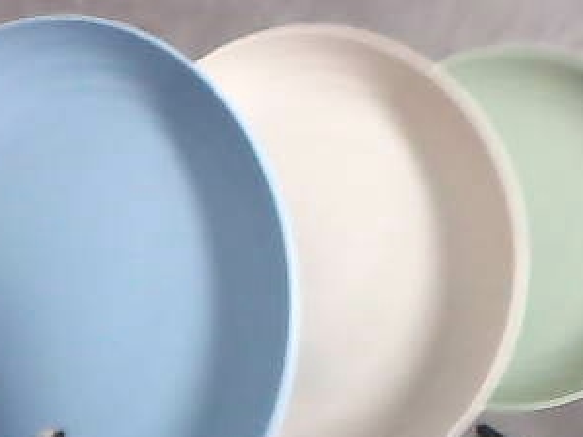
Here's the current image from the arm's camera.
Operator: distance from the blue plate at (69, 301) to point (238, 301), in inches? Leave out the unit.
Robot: 2.7
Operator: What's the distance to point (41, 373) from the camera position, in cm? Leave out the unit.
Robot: 31.2
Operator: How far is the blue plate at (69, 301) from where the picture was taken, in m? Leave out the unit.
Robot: 0.314
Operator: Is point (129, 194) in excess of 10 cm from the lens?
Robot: Yep
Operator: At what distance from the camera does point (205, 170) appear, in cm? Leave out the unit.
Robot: 30.0
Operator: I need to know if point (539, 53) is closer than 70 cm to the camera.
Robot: Yep
